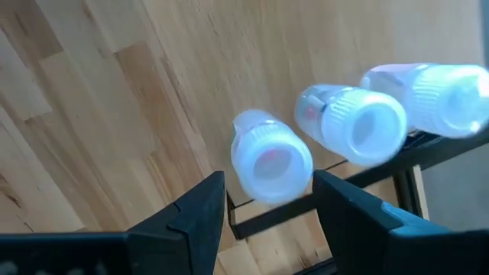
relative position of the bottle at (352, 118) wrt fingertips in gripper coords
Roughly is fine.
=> Move the gripper 3 cm to the right, 3 cm up and 0 cm forward.
